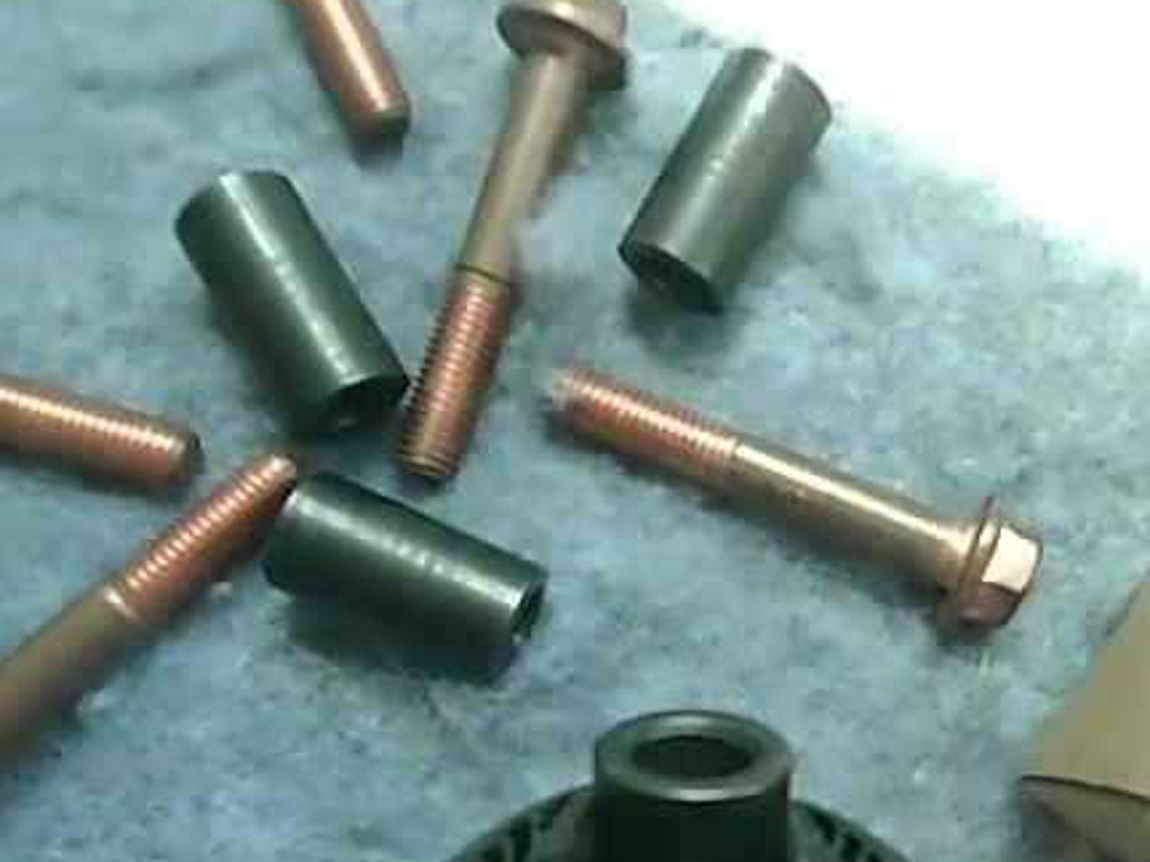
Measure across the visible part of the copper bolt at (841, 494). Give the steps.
Actual size ≈ 6.1 cm
Edges: (644, 393), (1026, 589)
Size in pixels = √((1026 − 644)² + (589 − 393)²) = 429 px
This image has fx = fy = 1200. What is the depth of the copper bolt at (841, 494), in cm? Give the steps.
Distance = focal length × actual size ÷ size in pixels = 1200 × 6.1 ÷ 429 = 17.1 cm
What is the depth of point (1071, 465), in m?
0.183
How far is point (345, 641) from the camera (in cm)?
17.2
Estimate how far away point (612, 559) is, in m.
0.176
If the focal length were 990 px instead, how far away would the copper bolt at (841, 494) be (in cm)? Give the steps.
Distance = focal length × actual size ÷ size in pixels = 990 × 6.1 ÷ 429 = 14.1 cm
